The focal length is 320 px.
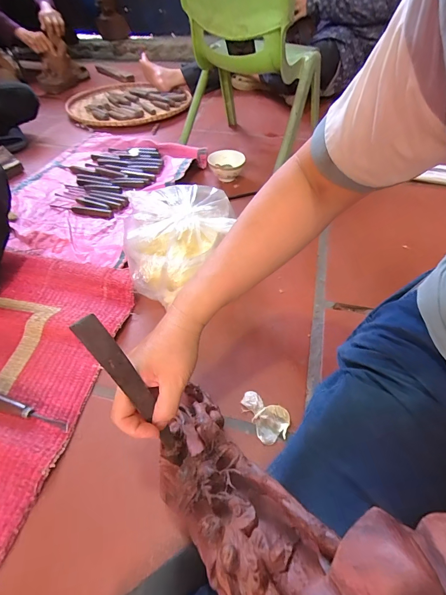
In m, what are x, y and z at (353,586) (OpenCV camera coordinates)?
(0.067, 0.148, 0.163)

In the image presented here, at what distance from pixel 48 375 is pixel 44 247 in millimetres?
329

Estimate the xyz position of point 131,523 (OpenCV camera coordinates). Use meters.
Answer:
(-0.116, 0.286, 0.403)

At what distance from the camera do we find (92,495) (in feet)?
1.382

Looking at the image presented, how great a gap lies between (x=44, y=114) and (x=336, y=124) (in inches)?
53.66

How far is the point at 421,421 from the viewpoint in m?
0.281

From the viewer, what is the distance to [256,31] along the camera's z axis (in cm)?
71.4

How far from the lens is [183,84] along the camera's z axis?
4.494 ft

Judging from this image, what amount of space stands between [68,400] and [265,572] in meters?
0.411

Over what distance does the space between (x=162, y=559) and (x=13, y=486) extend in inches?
8.47

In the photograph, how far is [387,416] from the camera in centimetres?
29.5

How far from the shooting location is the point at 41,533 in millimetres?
388

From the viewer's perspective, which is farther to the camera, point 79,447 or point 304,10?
point 304,10

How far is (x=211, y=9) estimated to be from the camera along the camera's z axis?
2.274ft

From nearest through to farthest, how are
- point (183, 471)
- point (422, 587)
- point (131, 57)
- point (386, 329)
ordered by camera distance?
point (422, 587) < point (183, 471) < point (386, 329) < point (131, 57)

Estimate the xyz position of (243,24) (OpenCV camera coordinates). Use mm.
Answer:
(45, -599, 698)

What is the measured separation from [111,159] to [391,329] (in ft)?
3.163

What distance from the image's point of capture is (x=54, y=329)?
568mm

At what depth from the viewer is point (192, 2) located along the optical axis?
74.0cm

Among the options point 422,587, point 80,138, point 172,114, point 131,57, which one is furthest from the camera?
point 131,57

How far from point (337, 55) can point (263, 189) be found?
1.176 metres

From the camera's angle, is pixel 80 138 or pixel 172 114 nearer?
pixel 80 138

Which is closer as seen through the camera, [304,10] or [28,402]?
[28,402]
